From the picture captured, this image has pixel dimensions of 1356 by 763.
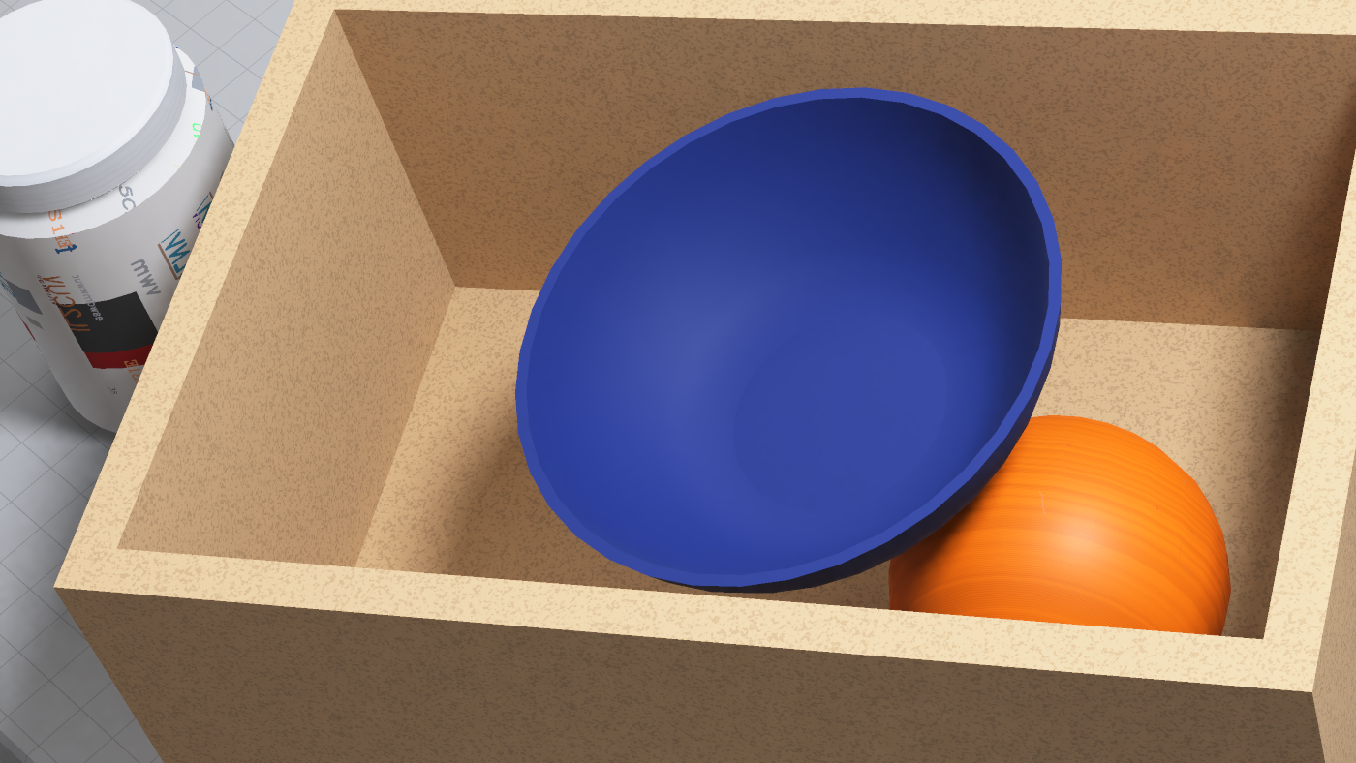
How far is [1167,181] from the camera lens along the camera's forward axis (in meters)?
0.96

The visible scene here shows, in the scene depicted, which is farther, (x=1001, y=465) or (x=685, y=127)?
(x=685, y=127)

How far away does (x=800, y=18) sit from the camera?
948 millimetres

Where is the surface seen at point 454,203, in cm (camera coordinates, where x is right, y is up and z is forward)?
(-6.3, 5.0, 104.7)

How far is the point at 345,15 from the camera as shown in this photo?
99.2 cm

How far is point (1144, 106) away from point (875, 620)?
0.598ft

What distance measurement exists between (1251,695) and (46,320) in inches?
15.30

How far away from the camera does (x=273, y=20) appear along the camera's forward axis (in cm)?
117.1

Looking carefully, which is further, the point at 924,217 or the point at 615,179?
the point at 615,179

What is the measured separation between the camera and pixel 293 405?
98.1 centimetres

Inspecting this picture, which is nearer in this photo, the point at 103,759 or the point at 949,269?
the point at 949,269

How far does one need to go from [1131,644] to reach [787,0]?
0.22 m

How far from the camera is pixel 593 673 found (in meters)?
0.86

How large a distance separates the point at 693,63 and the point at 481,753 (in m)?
0.19

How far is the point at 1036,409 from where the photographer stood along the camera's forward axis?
39.48 inches

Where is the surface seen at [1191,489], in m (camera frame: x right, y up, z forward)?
(0.124, -0.026, 0.900)

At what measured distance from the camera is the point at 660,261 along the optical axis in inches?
37.09
